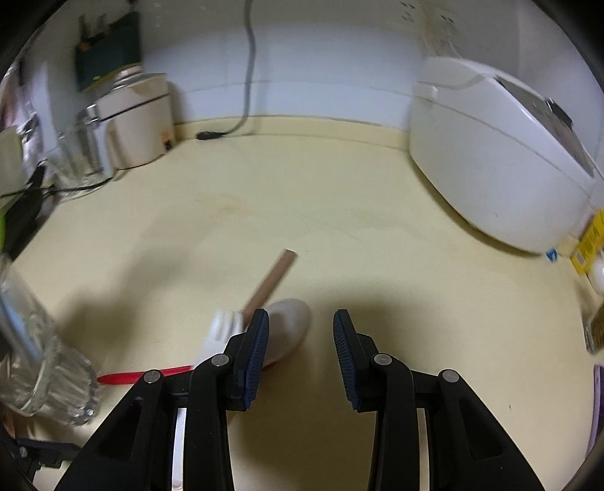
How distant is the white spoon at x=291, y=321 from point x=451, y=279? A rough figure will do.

6 inches

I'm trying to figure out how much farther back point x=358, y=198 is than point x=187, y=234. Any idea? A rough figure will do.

2 inches

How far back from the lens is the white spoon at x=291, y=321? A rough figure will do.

6 inches

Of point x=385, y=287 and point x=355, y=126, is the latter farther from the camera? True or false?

True

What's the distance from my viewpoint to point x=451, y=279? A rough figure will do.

7 inches

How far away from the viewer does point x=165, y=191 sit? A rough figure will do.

11 inches

